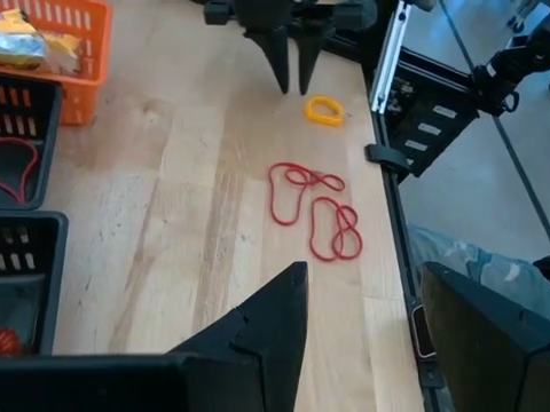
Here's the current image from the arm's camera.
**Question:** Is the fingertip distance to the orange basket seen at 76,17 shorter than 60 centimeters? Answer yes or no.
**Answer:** yes

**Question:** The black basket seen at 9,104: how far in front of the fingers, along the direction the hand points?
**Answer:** Close to 0.172 meters.

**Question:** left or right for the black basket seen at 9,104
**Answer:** Hmm, left.

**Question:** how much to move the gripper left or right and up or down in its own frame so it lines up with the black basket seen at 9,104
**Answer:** Shift 0.237 meters left and 0.037 meters up.

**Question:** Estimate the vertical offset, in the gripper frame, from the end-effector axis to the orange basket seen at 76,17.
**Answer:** It's 0.104 meters up in the gripper's frame.

